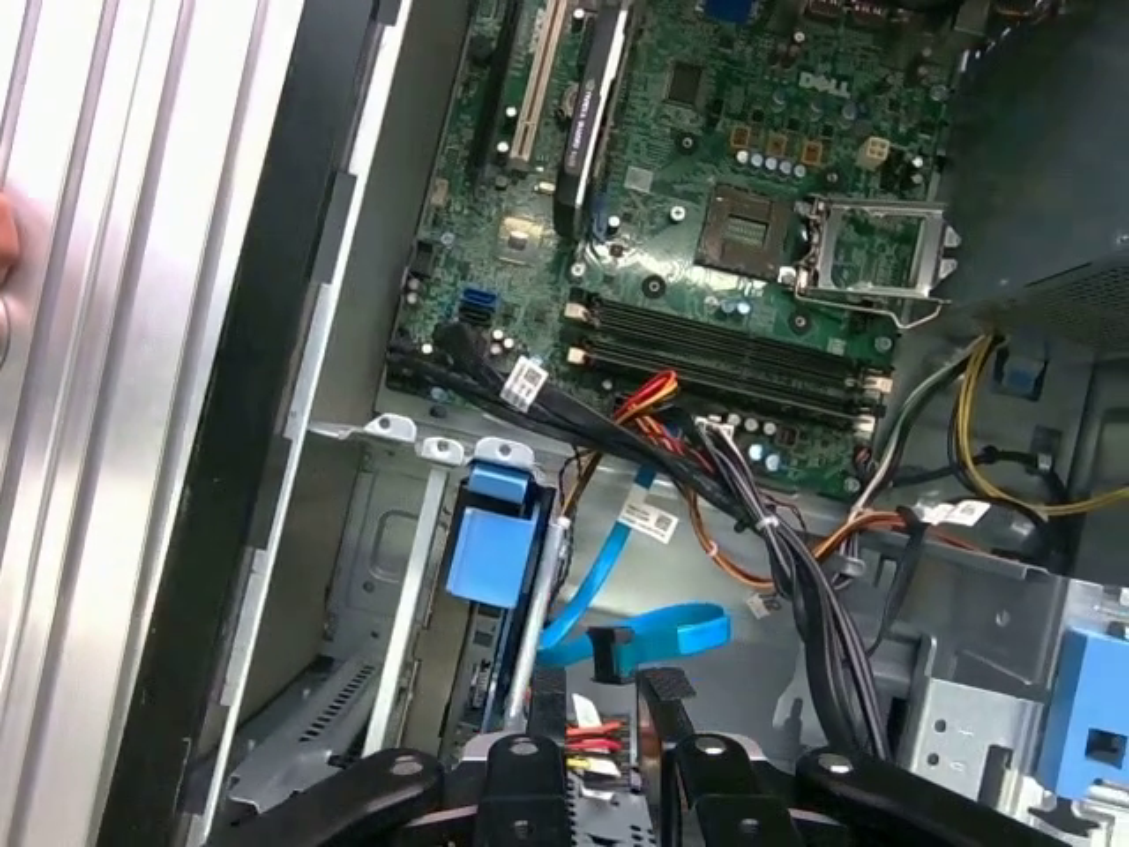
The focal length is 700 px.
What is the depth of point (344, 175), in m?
0.195
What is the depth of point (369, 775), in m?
0.102
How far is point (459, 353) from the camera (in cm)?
29.5
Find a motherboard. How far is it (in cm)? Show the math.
Location: (688, 186)
Opposite edges: (443, 141), (950, 273)
Size in the image = √((950 - 443)² + (273 - 141)²) = 524 px
Actual size ≈ 25.2 cm
Depth = focal length × actual size / size in the image = 700 × 25.2 / 524 = 33.7 cm
